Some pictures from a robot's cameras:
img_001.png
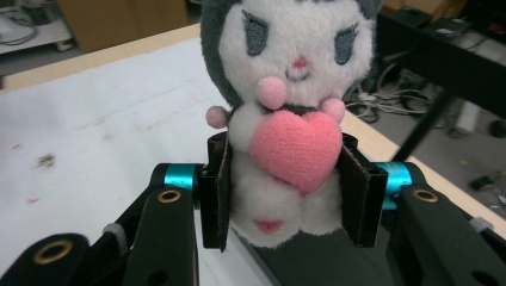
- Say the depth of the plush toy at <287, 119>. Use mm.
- 78 mm
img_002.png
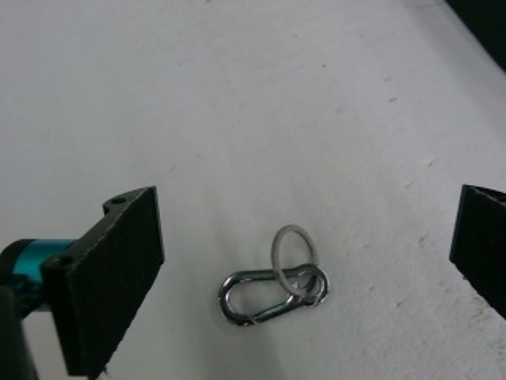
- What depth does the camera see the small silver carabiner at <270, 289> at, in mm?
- 153 mm
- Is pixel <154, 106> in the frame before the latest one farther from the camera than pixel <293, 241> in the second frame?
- Yes
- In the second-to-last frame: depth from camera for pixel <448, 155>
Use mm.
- 1218 mm
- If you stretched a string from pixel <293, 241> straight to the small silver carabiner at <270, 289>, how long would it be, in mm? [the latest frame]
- 24 mm
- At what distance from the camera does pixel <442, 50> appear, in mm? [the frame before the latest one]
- 156 mm
